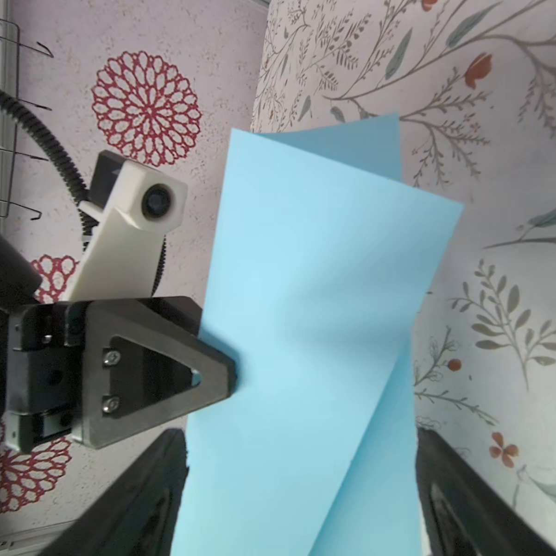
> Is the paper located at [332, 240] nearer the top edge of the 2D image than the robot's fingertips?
yes
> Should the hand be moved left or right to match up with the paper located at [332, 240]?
right
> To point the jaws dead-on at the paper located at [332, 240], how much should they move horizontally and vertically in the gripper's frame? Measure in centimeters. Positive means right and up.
[1.2, 4.8]
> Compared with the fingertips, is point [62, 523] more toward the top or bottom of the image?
bottom
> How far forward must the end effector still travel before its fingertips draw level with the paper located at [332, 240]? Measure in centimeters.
3.8
